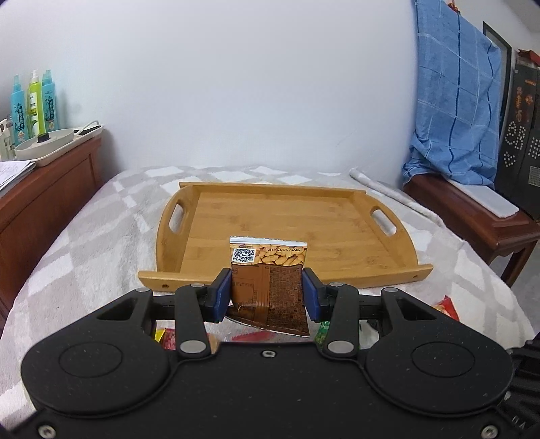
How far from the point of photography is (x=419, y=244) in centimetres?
39.8

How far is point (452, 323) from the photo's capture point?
5.9cm

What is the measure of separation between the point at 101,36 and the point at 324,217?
757 mm

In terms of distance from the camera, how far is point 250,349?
0.061 meters

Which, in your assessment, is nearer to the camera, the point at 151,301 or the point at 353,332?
the point at 353,332

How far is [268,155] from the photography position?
71.8 centimetres

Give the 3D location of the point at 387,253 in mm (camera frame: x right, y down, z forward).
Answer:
(182, 62, 351)

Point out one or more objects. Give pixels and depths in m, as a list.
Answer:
- bed [101,243]: 0.330 m
- brown peanut packet [270,270]: 0.138 m

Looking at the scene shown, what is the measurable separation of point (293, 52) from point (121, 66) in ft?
1.556

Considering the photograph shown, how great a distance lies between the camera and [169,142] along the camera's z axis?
658 mm

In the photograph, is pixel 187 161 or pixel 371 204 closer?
pixel 371 204

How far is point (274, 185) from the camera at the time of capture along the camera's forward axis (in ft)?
1.593

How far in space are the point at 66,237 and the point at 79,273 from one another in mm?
126

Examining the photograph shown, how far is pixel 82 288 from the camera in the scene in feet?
0.819

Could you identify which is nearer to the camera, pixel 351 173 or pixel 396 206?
pixel 396 206

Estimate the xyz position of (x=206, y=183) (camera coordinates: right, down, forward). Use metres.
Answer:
(-0.118, -0.056, 0.469)

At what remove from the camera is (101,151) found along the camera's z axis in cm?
62.9

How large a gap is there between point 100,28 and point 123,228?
0.599 m
